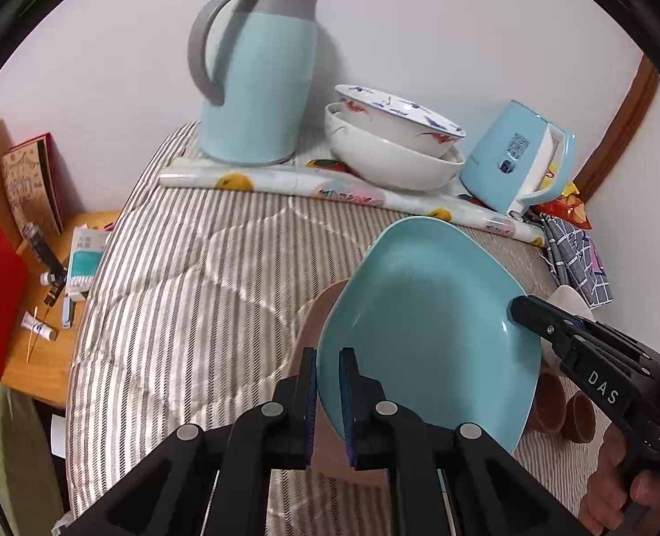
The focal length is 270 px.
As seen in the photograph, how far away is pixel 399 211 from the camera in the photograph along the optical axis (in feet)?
1.035

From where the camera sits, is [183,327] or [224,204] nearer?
[183,327]

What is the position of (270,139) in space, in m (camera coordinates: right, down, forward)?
(-0.066, -0.147, 0.283)

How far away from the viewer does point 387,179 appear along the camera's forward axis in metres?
0.296

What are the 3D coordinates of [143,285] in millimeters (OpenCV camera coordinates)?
(-149, 12, 183)

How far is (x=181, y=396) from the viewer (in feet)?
0.477

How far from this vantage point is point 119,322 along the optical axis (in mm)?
158

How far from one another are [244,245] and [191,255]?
48 millimetres

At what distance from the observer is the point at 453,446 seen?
0.198 ft

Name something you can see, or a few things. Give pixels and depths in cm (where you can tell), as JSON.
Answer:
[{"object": "pink plate", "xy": [321, 315]}, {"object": "teal square plate", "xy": [424, 324], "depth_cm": 14.9}, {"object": "wooden side table", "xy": [41, 333]}]

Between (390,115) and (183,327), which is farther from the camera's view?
(390,115)

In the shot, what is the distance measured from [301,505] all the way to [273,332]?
0.126m

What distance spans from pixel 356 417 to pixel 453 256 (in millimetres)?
126

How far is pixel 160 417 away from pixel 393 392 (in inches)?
5.77

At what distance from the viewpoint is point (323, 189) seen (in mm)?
281

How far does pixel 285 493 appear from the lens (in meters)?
0.125

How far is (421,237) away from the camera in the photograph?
0.520 feet

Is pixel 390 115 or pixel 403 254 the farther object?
pixel 390 115
